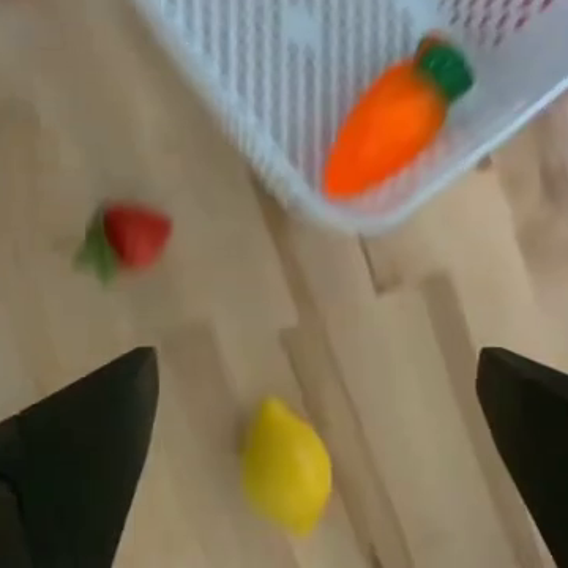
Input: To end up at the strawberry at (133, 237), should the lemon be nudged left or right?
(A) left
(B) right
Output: A
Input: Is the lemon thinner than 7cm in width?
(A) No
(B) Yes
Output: B
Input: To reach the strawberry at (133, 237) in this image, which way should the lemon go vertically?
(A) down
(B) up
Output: B
